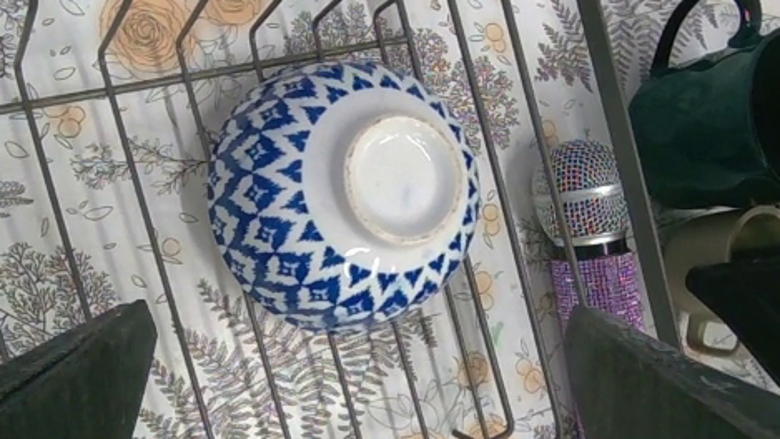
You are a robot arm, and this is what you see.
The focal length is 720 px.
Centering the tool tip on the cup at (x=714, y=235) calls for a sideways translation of 19.1 cm right.
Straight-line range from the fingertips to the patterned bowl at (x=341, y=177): 11.0 cm.
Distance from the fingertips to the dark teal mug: 27.3 cm.
